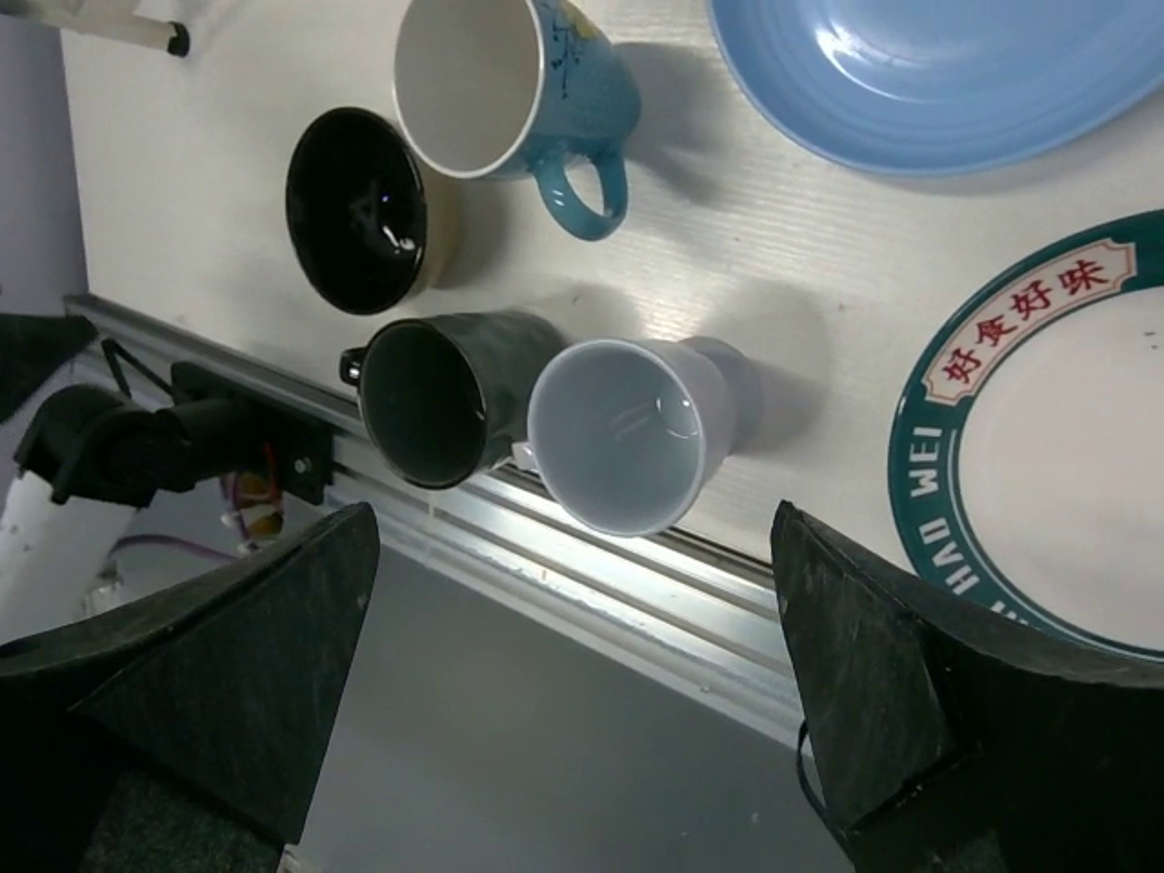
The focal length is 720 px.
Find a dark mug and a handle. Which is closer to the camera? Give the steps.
Dark mug: at (446, 382), depth ~ 42.1 cm
Handle: at (575, 217), depth ~ 29.8 cm
Depths: 29.8 < 42.1
Closer to the camera: handle
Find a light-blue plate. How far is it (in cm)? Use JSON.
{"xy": [886, 86], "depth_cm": 29.4}
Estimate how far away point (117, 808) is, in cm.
7.1
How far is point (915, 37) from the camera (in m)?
0.286
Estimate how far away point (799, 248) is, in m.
0.333
